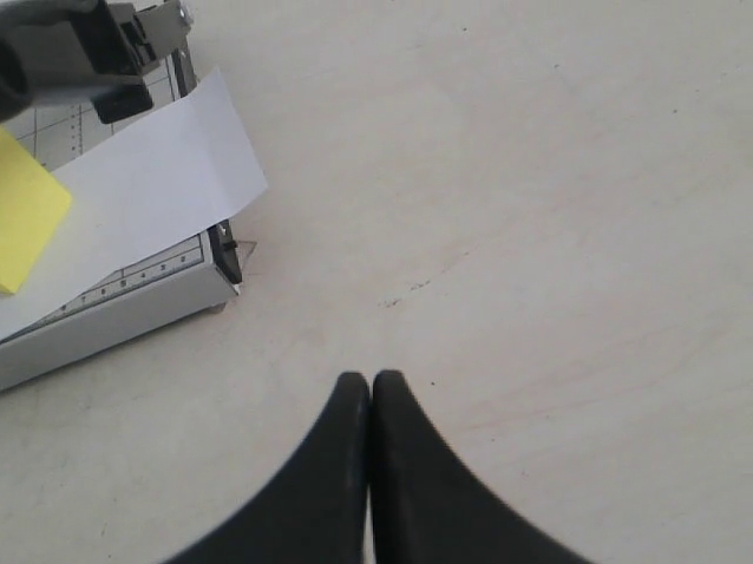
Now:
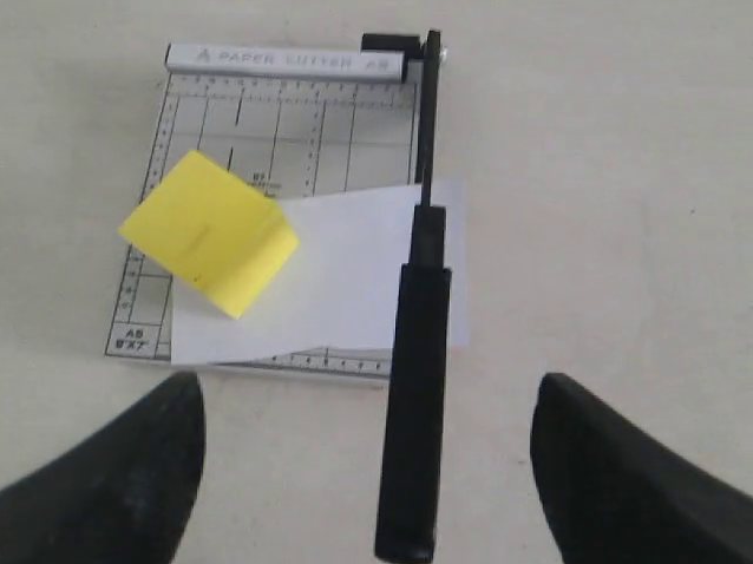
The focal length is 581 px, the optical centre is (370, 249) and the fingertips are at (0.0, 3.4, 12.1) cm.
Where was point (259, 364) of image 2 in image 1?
[46, 321]
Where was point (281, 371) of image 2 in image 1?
[73, 316]
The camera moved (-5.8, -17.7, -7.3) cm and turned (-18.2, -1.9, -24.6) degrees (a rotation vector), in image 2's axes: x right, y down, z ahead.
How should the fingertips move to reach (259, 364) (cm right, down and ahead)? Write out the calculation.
Match in image 1: (46, 321)
Lens distortion: small
Corrected for the turn = (46, 321) rotated by (18.2, 1.9, 24.6) degrees = (95, -3)
Disparity in y = -3 − 364 = -367 px
Pixels from centre = -3 − 249 = -252 px
Depth = (focal length × move down − pixels from centre × move ahead) ÷ disparity = (581 × (-17.7) − (-252) × (-7.3)) ÷ (-367) = (-10283.7 − 1839.6) ÷ (-367) = -12123.3 ÷ (-367) = 33.0 cm
Right of the camera = (x − centre x) × depth ÷ focal length = (259 − 370) × 33.0 ÷ 581 = -6.3 cm
Down from the camera = (y − centre y) × depth ÷ focal length = (364 − 249) × 33.0 ÷ 581 = 6.5 cm
From the fingertips = (right, down, depth) − fingertips = (-6.3, 6.5, 33.0) − (0.0, 3.4, 12.1) = (-6.3, 3.1, 20.9) cm
If I closed now, would that point be between the fingertips? no
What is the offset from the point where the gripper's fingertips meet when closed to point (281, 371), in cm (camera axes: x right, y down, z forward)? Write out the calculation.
Match in image 1: (73, 316)
Lens distortion: small
Corrected for the turn = (73, 316) rotated by (18.2, 1.9, 24.6) degrees = (122, 4)
Disparity in y = 4 − 371 = -367 px
Pixels from centre = 4 − 249 = -245 px
Depth = (focal length × move down − pixels from centre × move ahead) ÷ disparity = (581 × (-17.7) − (-245) × (-7.3)) ÷ (-367) = (-10283.7 − 1788.5) ÷ (-367) = -12072.2 ÷ (-367) = 32.9 cm
Right of the camera = (x − centre x) × depth ÷ focal length = (281 − 370) × 32.9 ÷ 581 = -5.0 cm
Down from the camera = (y − centre y) × depth ÷ focal length = (371 − 249) × 32.9 ÷ 581 = 6.9 cm
From the fingertips = (right, down, depth) − fingertips = (-5.0, 6.9, 32.9) − (0.0, 3.4, 12.1) = (-5.0, 3.5, 20.8) cm
If I closed now, would that point be between the fingertips? no
